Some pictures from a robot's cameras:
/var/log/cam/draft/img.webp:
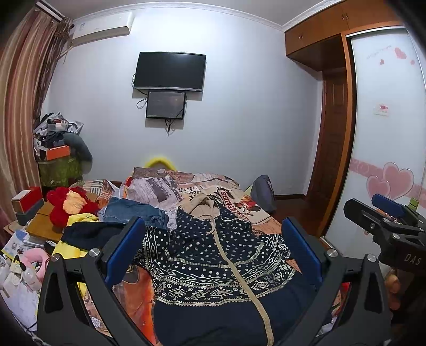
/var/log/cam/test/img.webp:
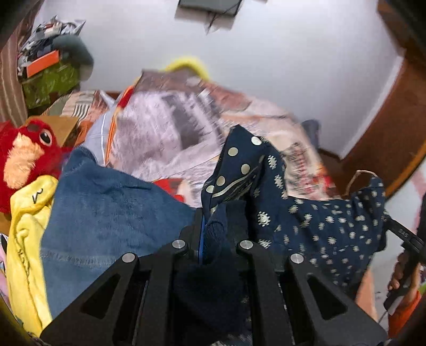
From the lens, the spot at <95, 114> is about 0.58 m away.
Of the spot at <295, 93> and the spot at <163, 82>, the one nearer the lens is the spot at <163, 82>.
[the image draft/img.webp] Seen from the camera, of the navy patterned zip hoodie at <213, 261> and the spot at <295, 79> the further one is the spot at <295, 79>.
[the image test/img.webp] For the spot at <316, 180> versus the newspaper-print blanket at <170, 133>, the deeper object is the spot at <316, 180>.
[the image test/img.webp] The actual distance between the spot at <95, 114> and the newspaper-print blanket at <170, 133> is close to 0.51 m.
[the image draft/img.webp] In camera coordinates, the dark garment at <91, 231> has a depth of 0.40 m.
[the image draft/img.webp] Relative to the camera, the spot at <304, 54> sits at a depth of 1.42 m.
